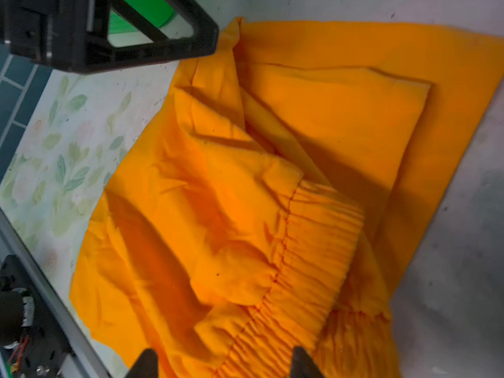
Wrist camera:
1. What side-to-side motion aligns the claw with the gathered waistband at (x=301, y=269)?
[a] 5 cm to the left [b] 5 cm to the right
[b]
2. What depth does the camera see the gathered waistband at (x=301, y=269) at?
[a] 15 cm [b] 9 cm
[a]
